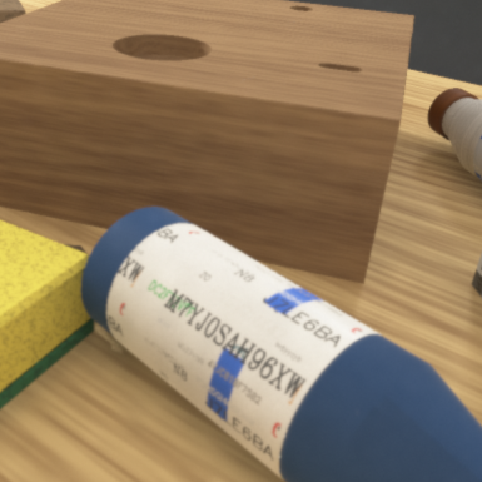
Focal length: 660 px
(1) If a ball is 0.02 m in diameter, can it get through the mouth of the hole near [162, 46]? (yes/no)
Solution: yes
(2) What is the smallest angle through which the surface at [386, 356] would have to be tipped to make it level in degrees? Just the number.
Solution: 7
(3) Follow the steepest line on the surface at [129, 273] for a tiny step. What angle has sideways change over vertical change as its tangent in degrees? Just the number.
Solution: 40
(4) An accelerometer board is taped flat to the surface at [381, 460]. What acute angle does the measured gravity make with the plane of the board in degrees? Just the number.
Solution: 34
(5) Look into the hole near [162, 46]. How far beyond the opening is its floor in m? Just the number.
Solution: 0.01
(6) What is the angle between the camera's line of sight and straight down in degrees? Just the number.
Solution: 59
